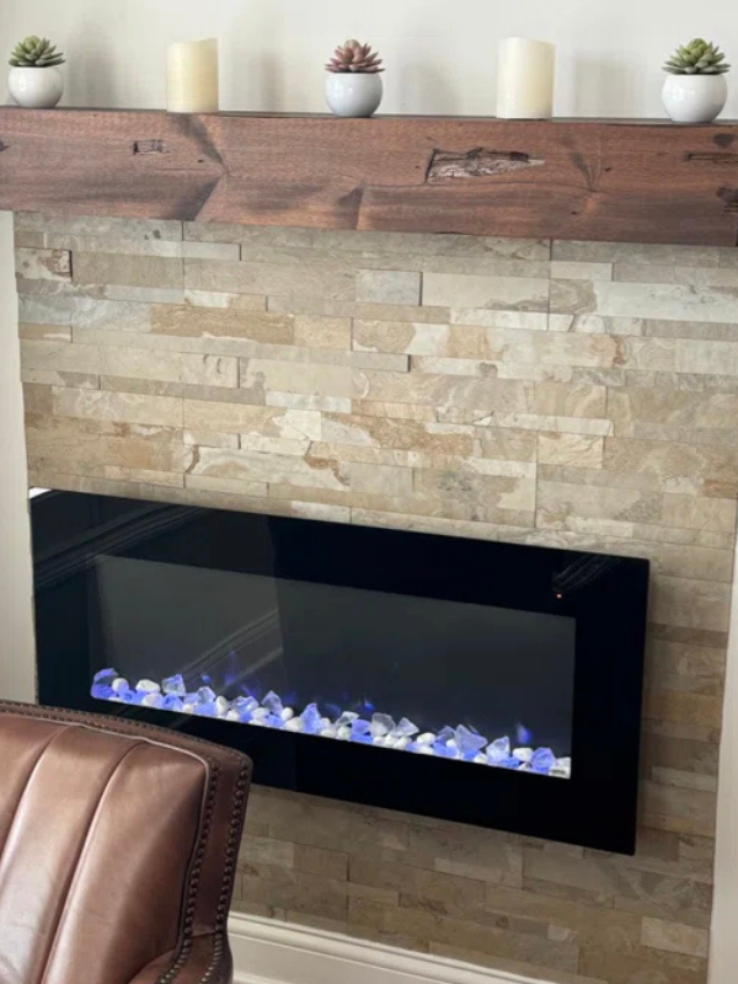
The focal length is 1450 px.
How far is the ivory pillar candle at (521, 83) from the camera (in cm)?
212.5
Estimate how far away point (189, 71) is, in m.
2.311
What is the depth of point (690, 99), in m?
2.039
